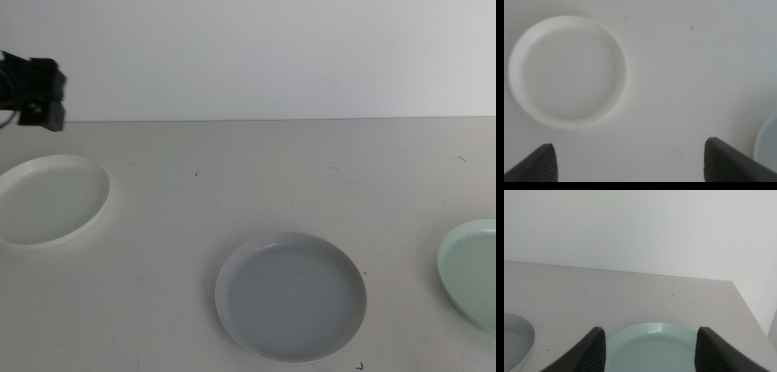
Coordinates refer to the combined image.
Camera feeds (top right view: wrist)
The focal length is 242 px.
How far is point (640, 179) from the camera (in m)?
0.35
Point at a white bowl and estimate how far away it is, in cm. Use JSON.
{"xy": [566, 69], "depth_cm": 39.1}
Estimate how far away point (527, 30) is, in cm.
40.1
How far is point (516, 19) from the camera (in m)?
0.41
